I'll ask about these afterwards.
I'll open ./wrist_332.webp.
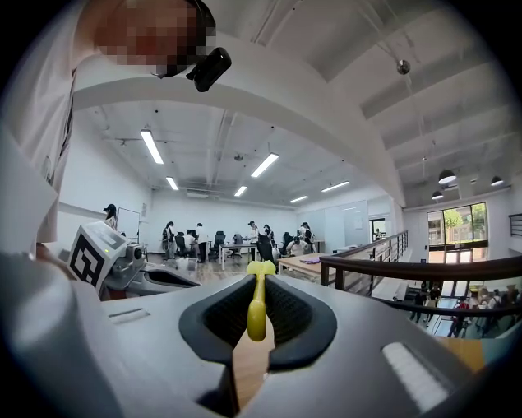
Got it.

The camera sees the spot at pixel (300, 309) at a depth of 6 centimeters.
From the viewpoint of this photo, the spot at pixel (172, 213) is 498 centimeters away.
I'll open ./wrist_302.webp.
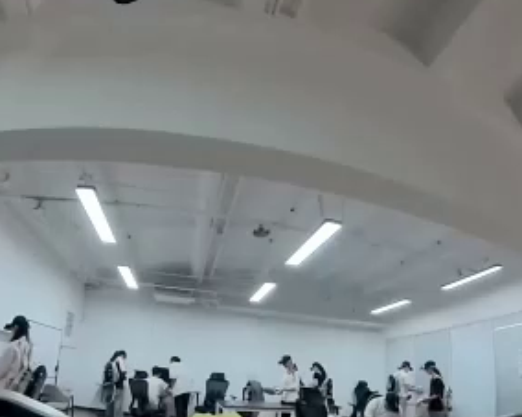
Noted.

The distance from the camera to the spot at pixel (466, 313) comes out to 496 centimeters.
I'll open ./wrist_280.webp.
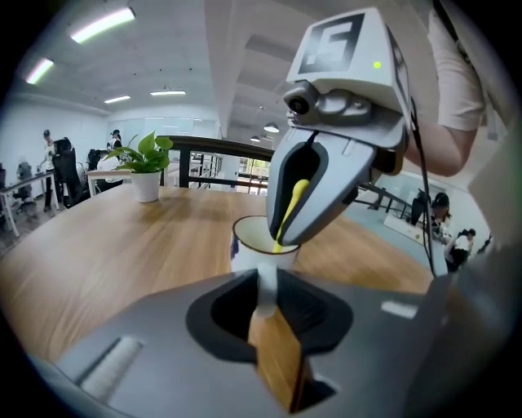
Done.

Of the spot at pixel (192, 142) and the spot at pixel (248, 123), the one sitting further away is the spot at pixel (248, 123).
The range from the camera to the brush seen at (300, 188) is 11 centimeters.
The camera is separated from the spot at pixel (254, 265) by 11 centimeters.
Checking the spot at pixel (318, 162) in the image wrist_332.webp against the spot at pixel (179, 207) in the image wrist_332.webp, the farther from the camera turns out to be the spot at pixel (179, 207) in the image wrist_332.webp.
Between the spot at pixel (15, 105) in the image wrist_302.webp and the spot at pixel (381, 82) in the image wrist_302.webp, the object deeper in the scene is the spot at pixel (381, 82) in the image wrist_302.webp.
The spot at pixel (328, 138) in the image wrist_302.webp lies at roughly 146 centimeters from the camera.
